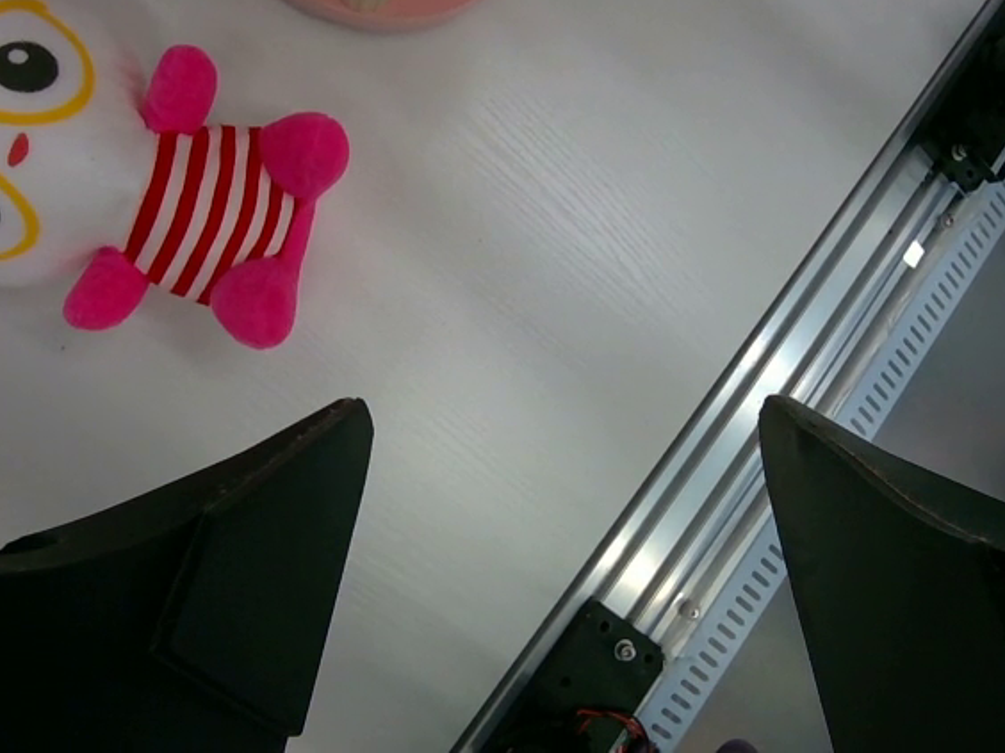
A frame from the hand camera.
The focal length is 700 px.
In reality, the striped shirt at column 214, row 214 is 61 millimetres wide.
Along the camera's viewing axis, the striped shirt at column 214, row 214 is 298 millimetres out.
